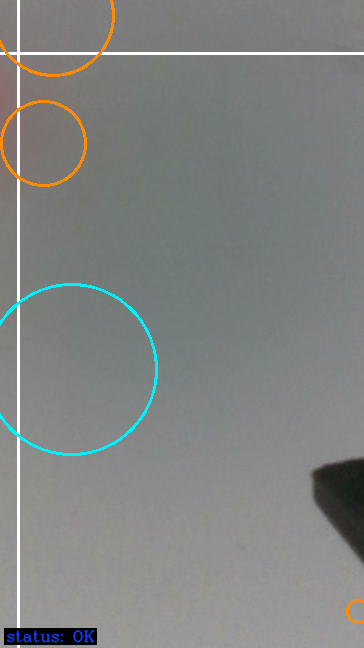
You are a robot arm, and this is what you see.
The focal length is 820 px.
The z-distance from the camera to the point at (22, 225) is 0.29 m.
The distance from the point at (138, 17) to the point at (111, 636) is 0.22 m.
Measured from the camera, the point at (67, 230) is 0.30 m away.
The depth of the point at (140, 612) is 0.30 m.
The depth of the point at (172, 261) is 0.30 m.
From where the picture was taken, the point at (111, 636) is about 0.30 m away.
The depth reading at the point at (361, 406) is 0.30 m.
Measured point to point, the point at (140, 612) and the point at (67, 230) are 0.14 m apart.
